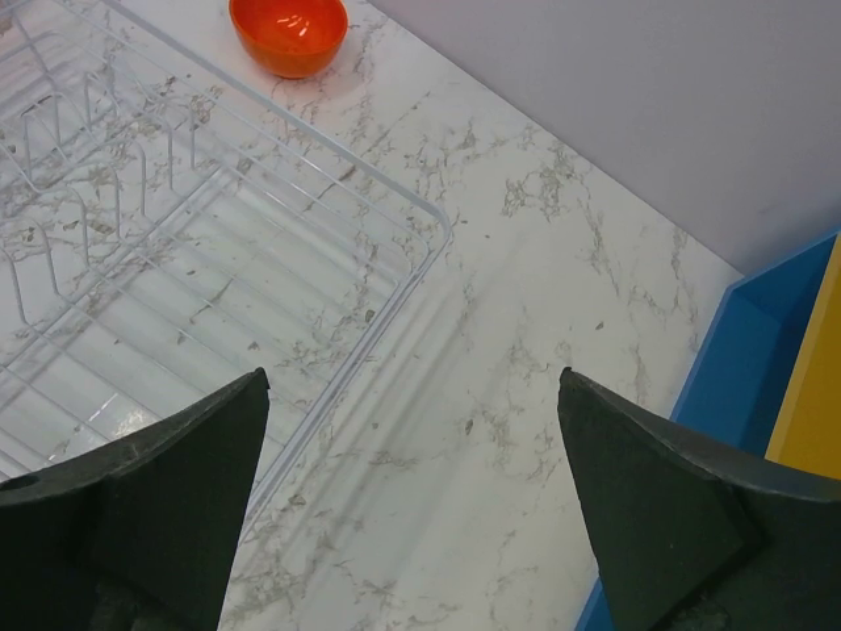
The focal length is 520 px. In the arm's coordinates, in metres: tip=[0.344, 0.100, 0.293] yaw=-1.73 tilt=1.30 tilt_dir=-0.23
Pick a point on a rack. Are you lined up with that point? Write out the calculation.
Rack: pixel (193, 239)
Spot straight below the gripper: (330, 491)
Gap right in the picture ≈ -0.131 m
Gap up in the picture ≈ 0.205 m
Picture right, in the arm's axes = (cos(yaw), sin(yaw)) = (cos(-1.73), sin(-1.73)) = (-0.159, -0.987)
Picture up, in the arm's axes = (-sin(yaw), cos(yaw)) = (0.987, -0.159)
Move = gap right * picture right + gap up * picture up = -0.131 * (-0.159, -0.987) + 0.205 * (0.987, -0.159) = (0.223, 0.097) m
Goal = tip + move = (0.344, 0.100) + (0.223, 0.097) = (0.567, 0.197) m
Length of the move = sqrt(0.223^2 + 0.097^2) = 0.243 m
Lined up (within 0.02 m)? 0.243 >= 0.02, so no
